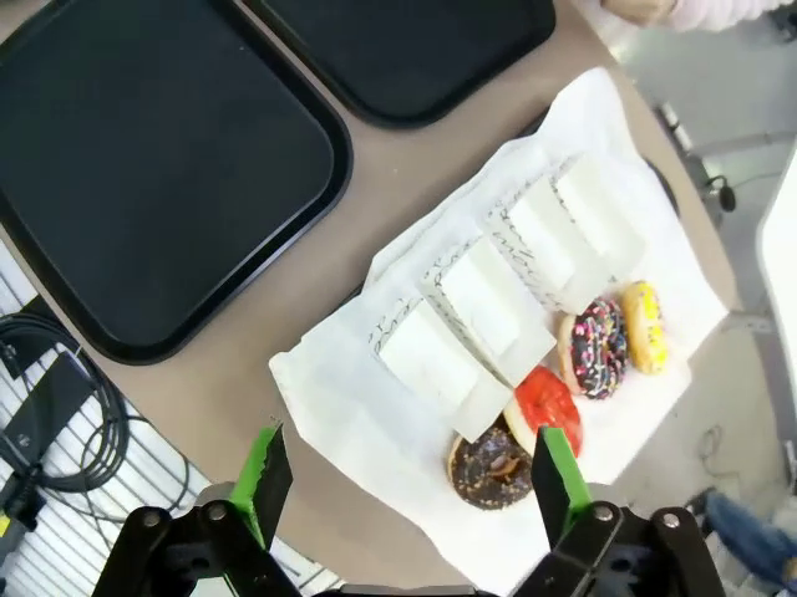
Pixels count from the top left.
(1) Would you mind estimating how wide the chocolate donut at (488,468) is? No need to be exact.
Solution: 59 mm
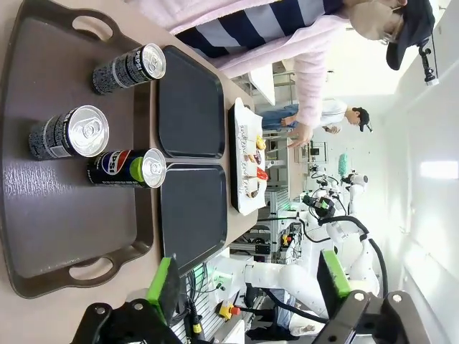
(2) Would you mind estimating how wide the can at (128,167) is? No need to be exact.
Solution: 44 mm
